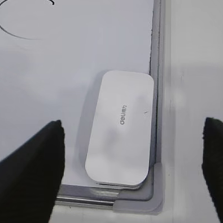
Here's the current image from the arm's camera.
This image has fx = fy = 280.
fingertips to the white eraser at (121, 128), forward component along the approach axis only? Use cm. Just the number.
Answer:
13.7
